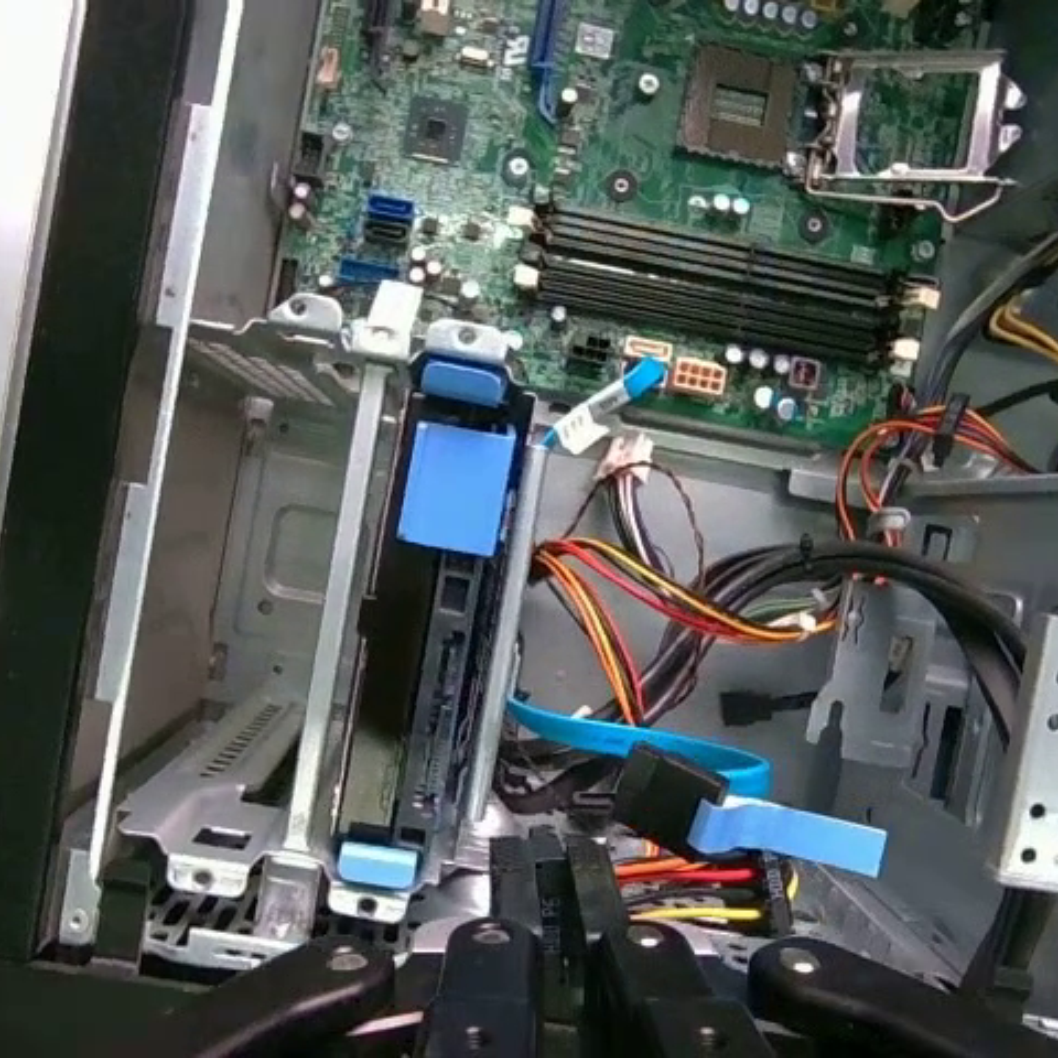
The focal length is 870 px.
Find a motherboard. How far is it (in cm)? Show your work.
Position in the image: (576, 166)
Opposite edges: (299, 141), (941, 230)
Span in the image = √((941 − 299)² + (230 − 141)²) = 648 px
True span ≈ 24.2 cm
Depth = focal length × true span / span in the image = 870 × 24.2 / 648 = 32.5 cm
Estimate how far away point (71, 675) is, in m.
0.169
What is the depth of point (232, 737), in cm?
27.2
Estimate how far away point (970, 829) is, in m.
0.256
